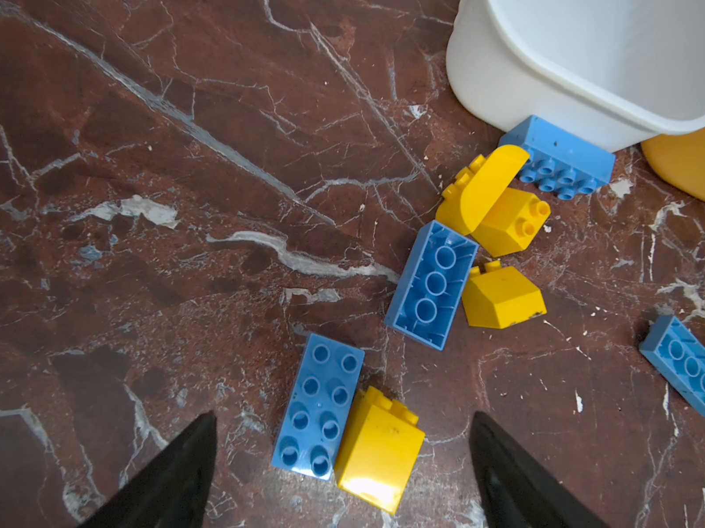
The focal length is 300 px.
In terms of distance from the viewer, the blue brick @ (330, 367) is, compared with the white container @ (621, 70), closer.
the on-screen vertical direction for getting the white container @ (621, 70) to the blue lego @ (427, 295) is down
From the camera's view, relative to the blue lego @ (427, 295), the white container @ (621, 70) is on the right.
